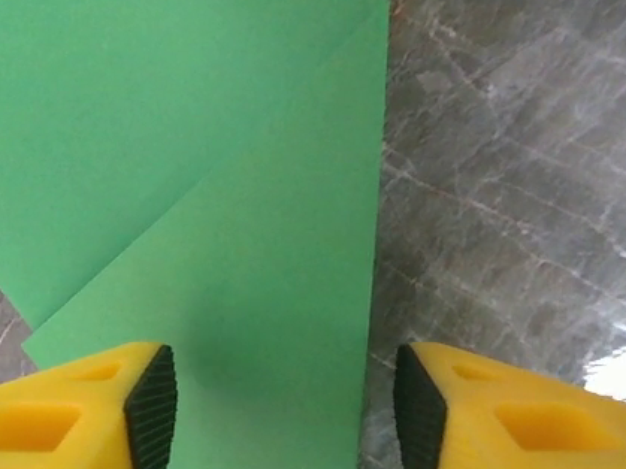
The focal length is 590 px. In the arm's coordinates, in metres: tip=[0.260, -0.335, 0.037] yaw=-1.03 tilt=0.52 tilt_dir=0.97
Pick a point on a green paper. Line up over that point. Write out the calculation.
Green paper: at (60, 64)
Going straight down, the gripper lands at: (314, 327)
Gap right in the image: about -0.039 m
Gap up in the image: about 0.051 m
Image right, in the arm's axes = (cos(yaw), sin(yaw)) = (cos(-1.03), sin(-1.03)) = (0.515, -0.857)
Image up, in the arm's axes = (-sin(yaw), cos(yaw)) = (0.857, 0.515)
Move = gap right * image right + gap up * image up = -0.039 * (0.515, -0.857) + 0.051 * (0.857, 0.515) = (0.024, 0.060) m
New position = tip + move = (0.260, -0.335) + (0.024, 0.060) = (0.284, -0.275) m
Length of the move = sqrt(0.024^2 + 0.060^2) = 0.065 m
Lined up before moving (within 0.02 m)? 0.065 >= 0.02, so no
